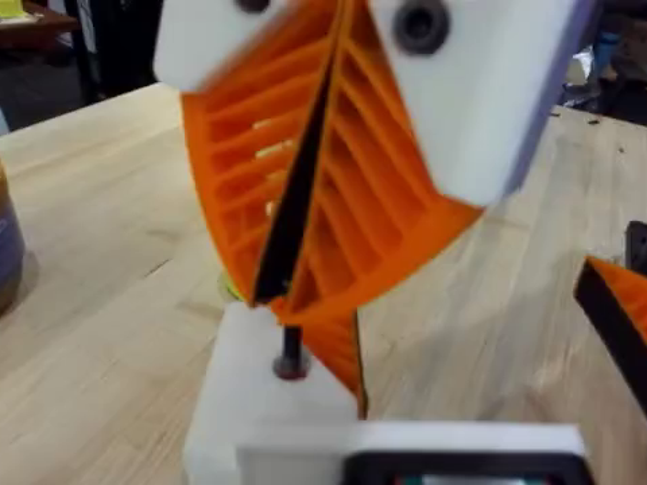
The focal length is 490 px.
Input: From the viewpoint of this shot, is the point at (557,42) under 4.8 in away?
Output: yes
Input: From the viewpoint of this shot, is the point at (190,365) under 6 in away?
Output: no
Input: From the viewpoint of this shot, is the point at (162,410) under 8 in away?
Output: no
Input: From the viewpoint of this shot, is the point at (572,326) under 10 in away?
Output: no
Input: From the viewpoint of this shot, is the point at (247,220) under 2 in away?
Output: no
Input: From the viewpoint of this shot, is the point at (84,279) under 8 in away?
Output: no
